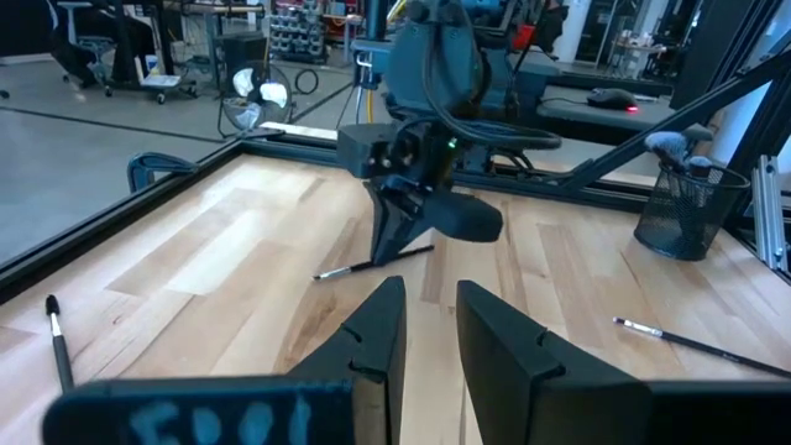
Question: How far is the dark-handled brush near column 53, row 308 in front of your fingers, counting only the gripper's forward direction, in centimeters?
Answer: about 16.9 centimeters

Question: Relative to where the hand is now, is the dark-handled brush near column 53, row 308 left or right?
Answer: left

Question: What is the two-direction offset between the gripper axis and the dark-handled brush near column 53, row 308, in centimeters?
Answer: left 27.9 centimeters; down 10.9 centimeters

